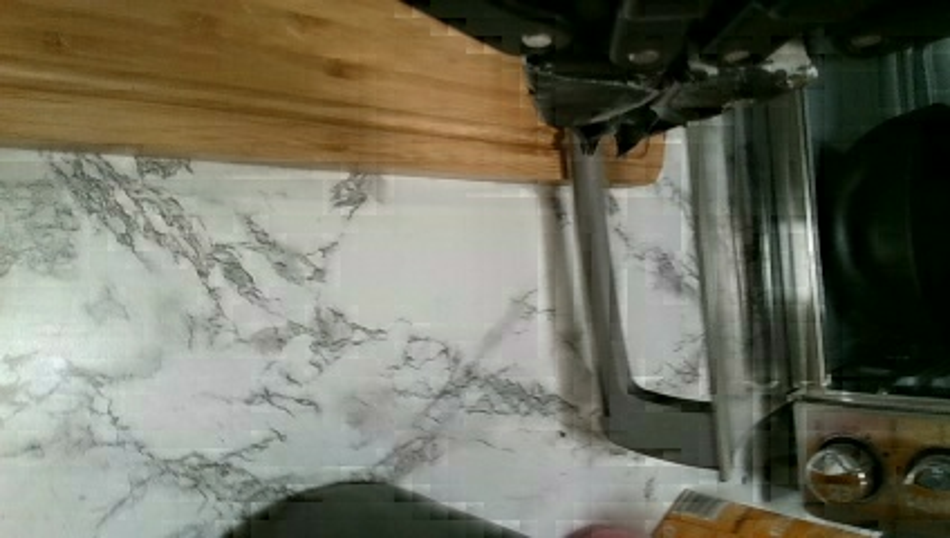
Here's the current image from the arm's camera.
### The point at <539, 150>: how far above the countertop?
about 2 cm

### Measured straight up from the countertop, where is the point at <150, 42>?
about 2 cm

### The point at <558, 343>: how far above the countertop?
about 0 cm

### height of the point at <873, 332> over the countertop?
about 6 cm

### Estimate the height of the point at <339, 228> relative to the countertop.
about 0 cm

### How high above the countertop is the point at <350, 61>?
about 2 cm

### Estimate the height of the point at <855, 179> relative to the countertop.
about 6 cm

